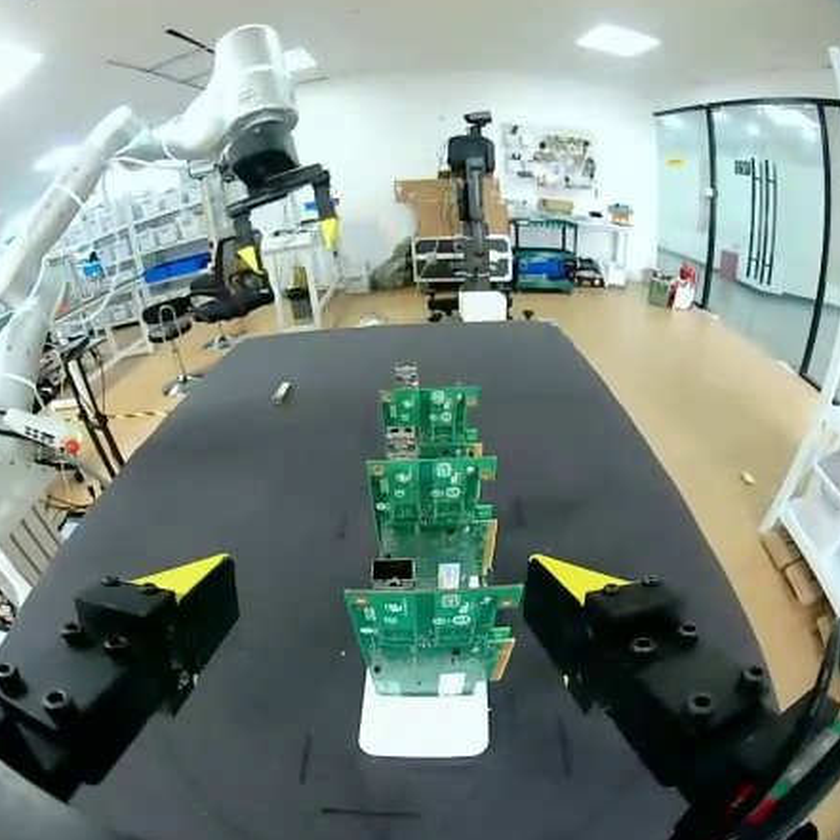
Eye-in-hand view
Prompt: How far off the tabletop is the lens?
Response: roughly 0.267 meters

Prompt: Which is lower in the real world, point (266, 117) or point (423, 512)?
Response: point (423, 512)

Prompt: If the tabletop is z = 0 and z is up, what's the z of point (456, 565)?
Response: roughly 0.060 meters

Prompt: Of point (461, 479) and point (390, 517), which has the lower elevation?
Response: point (390, 517)

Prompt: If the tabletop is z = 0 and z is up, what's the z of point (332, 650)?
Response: roughly 0.000 meters

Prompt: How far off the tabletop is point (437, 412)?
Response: roughly 0.128 meters

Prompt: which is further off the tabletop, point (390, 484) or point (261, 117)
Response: point (261, 117)

